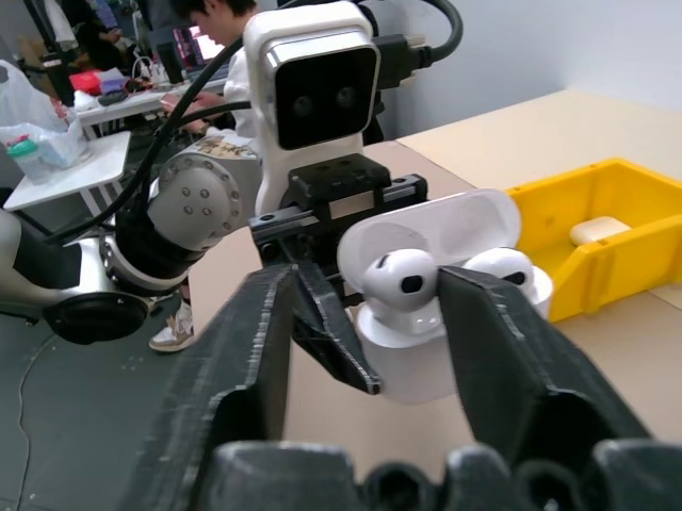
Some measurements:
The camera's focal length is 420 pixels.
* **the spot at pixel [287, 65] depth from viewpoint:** 14.0 centimetres
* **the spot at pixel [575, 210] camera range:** 39.8 centimetres
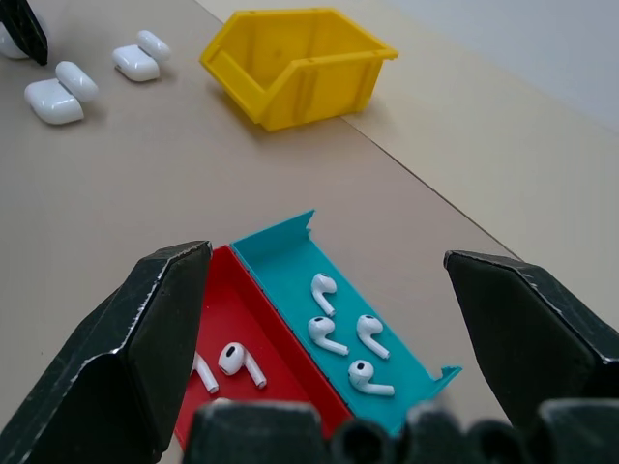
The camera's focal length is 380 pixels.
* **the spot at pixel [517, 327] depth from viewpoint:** 7.2 centimetres
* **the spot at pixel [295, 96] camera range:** 35.8 centimetres
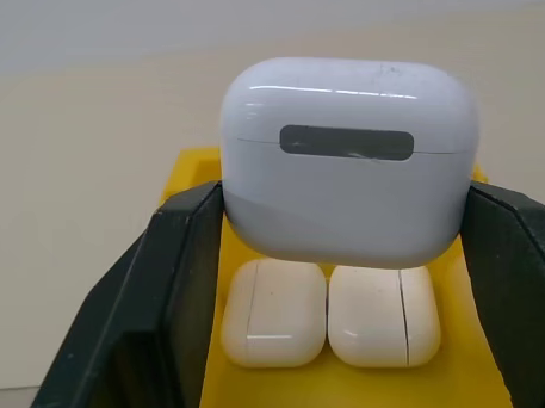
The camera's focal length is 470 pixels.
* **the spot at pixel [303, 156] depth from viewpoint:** 8.5 centimetres
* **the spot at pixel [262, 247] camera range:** 9.8 centimetres
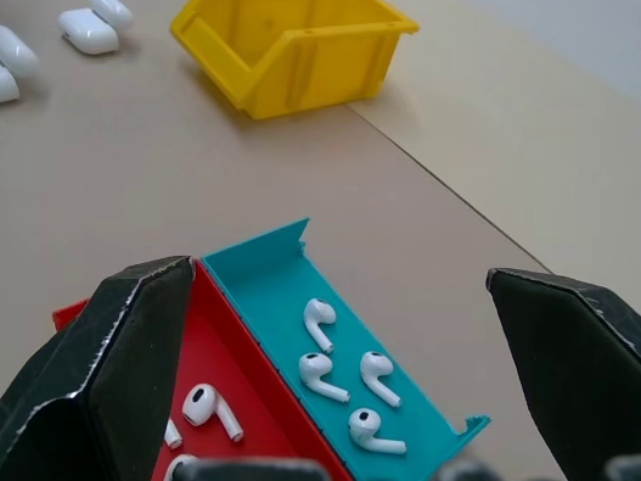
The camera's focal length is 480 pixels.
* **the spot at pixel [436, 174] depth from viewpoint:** 38.8 centimetres
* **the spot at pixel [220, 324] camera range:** 23.7 centimetres
